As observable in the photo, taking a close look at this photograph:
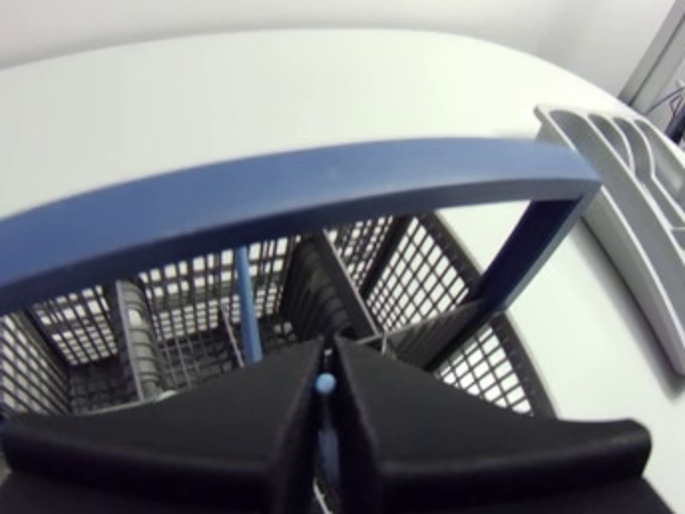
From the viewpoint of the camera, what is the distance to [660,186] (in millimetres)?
524

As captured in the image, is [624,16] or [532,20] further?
[624,16]

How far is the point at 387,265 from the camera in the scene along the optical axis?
0.891 feet

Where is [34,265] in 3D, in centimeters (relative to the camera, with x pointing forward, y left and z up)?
(6.2, 5.0, -0.2)

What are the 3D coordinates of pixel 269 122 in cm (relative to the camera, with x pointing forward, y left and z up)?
(43.1, 7.2, 13.3)

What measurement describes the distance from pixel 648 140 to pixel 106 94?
752 mm

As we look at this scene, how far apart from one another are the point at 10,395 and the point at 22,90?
40.7cm

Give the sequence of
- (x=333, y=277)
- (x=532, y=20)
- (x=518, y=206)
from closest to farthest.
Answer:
(x=333, y=277) → (x=518, y=206) → (x=532, y=20)

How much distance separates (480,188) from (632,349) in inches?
14.81

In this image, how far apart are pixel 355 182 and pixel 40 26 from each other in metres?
0.55

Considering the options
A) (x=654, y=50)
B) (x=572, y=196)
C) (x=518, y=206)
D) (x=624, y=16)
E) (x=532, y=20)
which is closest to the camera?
(x=572, y=196)

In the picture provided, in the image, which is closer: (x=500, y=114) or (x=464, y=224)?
(x=464, y=224)

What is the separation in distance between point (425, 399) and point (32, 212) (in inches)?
2.90

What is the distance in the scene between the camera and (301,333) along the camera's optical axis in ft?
0.87

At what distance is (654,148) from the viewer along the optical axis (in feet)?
1.87

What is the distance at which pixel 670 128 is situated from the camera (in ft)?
3.70

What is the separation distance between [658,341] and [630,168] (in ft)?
0.81

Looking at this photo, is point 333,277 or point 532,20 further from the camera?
point 532,20

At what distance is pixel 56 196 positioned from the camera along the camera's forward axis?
0.32m

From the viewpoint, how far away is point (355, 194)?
84 millimetres

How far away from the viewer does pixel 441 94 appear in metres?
0.54

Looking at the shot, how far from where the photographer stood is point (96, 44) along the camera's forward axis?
1.527 ft

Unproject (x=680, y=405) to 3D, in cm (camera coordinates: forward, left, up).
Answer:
(33.7, -33.3, -15.0)
